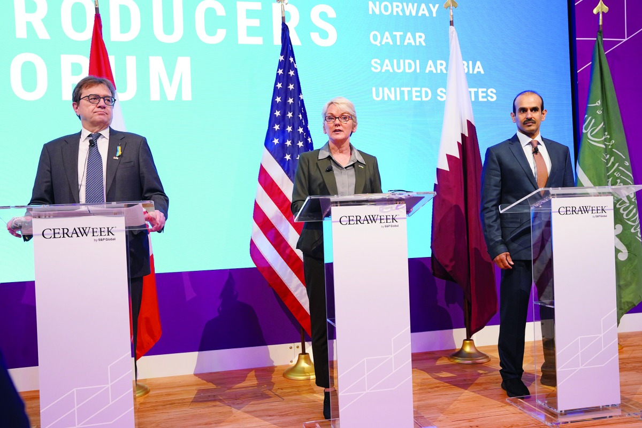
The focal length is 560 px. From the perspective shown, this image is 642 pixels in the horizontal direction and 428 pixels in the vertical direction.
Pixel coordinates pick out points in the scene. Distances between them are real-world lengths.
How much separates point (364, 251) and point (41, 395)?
1401 mm

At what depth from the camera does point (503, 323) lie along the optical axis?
11.0 feet

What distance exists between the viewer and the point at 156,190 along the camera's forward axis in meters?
2.87

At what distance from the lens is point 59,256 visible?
2172mm

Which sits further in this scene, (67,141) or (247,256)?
(247,256)

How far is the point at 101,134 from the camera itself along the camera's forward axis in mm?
2848

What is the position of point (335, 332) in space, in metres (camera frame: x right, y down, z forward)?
(0.06, 0.52, 2.44)

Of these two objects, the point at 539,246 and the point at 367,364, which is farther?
the point at 539,246

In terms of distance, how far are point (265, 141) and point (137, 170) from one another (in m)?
1.27

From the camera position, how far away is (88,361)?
2.16 m

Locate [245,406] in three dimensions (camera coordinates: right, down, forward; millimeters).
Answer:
(-447, 1149, 3307)

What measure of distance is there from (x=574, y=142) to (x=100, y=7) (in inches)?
157

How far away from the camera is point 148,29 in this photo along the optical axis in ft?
13.5

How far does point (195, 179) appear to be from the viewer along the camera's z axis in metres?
4.17

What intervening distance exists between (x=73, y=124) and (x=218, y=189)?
3.71ft

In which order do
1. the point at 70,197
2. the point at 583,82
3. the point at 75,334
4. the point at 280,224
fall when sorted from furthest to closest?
the point at 583,82 → the point at 280,224 → the point at 70,197 → the point at 75,334

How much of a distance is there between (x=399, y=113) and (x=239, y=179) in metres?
1.40

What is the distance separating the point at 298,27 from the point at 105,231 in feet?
8.97

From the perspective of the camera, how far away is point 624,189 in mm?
2928

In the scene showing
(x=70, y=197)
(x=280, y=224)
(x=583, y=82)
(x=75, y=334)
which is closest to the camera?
(x=75, y=334)

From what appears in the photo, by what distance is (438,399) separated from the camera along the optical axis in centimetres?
328

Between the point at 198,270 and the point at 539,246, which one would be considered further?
the point at 198,270

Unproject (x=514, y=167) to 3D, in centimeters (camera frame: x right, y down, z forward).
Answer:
(116, -28, 335)
